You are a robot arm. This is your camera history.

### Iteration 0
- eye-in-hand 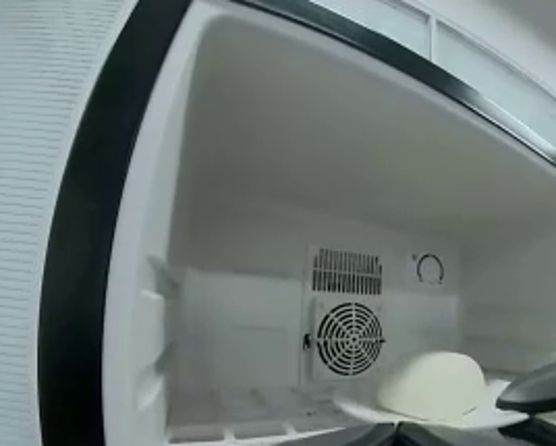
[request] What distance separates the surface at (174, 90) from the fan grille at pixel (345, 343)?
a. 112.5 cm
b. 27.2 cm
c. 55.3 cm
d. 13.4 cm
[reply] b

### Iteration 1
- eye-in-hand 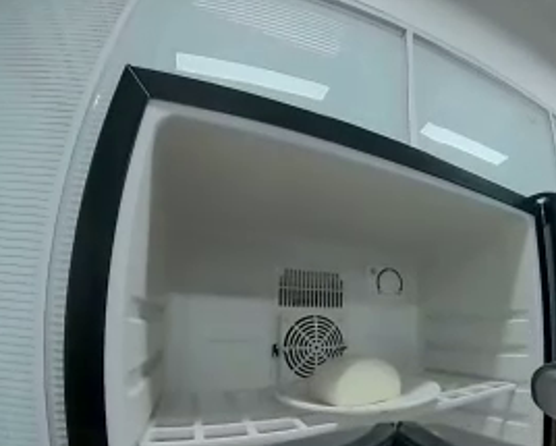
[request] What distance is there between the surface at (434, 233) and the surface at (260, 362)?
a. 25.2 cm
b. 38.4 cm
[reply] a
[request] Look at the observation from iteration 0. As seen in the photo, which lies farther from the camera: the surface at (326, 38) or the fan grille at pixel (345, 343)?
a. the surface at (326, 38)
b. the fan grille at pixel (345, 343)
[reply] b
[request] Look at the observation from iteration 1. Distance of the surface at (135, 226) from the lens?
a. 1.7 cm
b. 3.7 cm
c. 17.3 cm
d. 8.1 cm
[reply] c
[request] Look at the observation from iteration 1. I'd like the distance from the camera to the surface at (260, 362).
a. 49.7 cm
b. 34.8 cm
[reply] b
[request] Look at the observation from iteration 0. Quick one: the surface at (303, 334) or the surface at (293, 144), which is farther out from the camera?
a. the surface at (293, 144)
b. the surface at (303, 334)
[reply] b
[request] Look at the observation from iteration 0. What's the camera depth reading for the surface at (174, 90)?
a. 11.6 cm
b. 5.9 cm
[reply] a
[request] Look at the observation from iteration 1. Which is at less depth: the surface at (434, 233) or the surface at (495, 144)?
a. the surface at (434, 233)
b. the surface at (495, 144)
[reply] a
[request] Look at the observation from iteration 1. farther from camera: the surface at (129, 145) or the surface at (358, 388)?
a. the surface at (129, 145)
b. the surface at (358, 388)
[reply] b
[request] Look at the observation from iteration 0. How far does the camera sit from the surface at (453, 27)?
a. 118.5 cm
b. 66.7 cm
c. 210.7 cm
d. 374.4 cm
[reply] a
